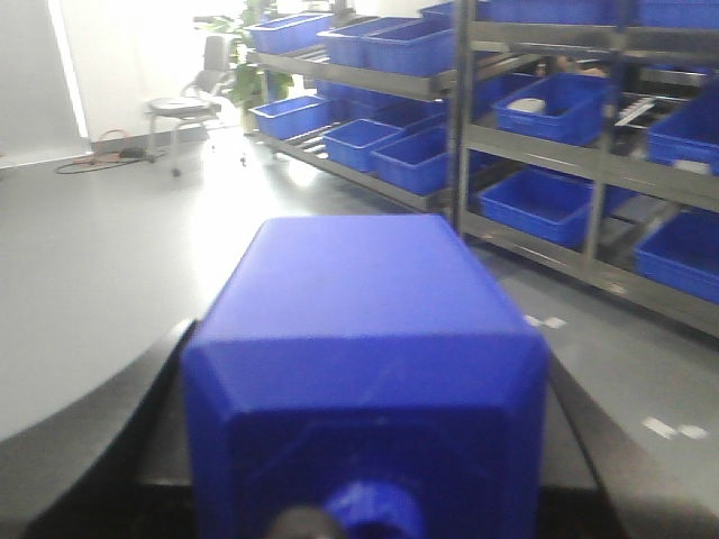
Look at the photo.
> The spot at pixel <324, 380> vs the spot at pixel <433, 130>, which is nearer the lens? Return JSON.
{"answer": "spot at pixel <324, 380>"}
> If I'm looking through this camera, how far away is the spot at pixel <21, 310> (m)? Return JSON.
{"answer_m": 2.15}
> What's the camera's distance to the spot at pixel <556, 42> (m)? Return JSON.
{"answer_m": 1.90}
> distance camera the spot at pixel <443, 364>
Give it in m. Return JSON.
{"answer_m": 0.07}
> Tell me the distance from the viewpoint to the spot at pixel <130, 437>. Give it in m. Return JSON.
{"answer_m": 0.08}
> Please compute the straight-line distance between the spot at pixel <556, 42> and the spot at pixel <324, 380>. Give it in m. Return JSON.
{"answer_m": 2.09}
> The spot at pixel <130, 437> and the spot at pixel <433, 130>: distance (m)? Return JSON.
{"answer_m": 2.86}
